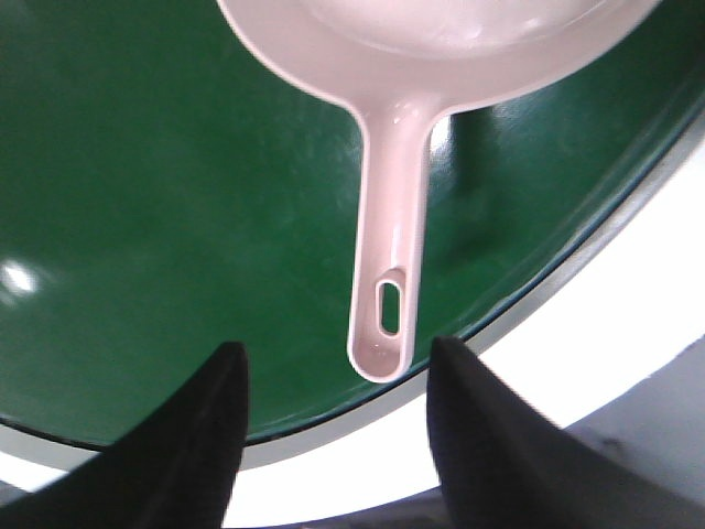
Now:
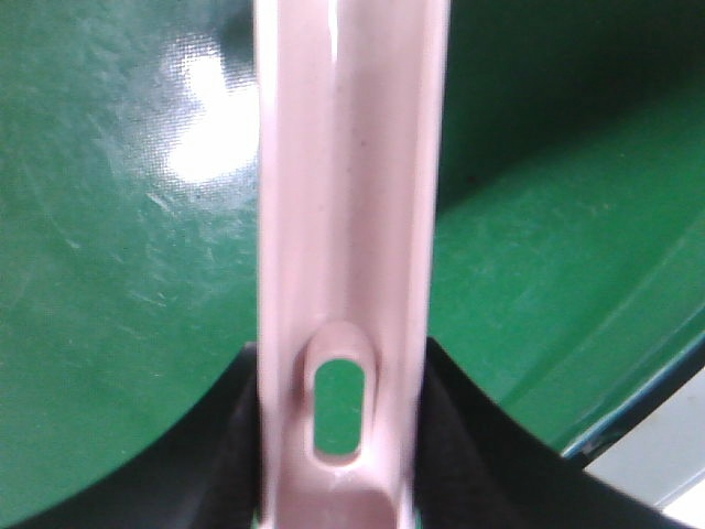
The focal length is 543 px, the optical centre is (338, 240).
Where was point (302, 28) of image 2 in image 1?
out of view
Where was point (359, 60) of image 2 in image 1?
out of view
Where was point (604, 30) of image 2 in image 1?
out of view
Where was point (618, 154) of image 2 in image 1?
out of view
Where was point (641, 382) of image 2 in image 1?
[636, 168]
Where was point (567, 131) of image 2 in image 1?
out of view
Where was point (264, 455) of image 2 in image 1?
on the gripper
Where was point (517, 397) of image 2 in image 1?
[532, 176]
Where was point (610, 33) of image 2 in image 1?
out of view
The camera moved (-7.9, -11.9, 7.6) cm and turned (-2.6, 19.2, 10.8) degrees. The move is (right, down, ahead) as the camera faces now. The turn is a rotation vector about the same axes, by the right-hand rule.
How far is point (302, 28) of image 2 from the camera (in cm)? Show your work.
In image 1: out of view, so can't triangulate
Estimated depth ~ 10.0 cm
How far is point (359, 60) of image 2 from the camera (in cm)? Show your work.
In image 1: out of view, so can't triangulate
Estimated depth ~ 10.4 cm
